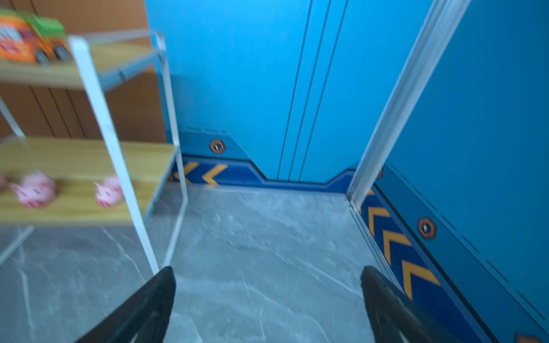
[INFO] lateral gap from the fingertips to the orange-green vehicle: 8 in left.
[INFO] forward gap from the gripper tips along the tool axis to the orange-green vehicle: 6 in.
